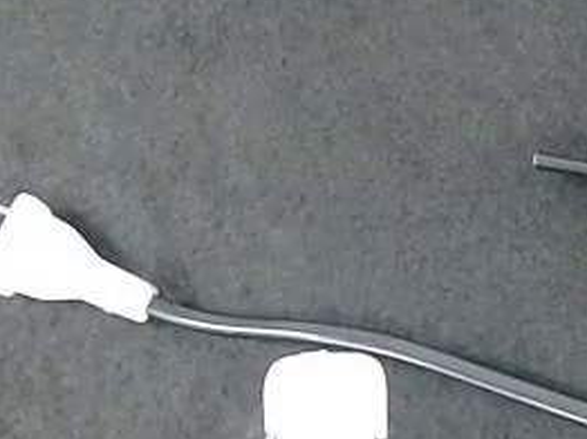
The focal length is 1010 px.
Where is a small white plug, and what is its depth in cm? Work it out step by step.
Location: (39, 256)
Edge pixels: (25, 295), (75, 229)
Size in pixels = √((75 - 25)² + (295 - 229)²) = 83 px
True size ≈ 2.0 cm
Depth = focal length · true size / size in pixels = 1010 · 2.0 / 83 = 24.3 cm
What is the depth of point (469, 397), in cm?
22.0
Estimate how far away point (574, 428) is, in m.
0.21
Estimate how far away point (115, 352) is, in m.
0.24
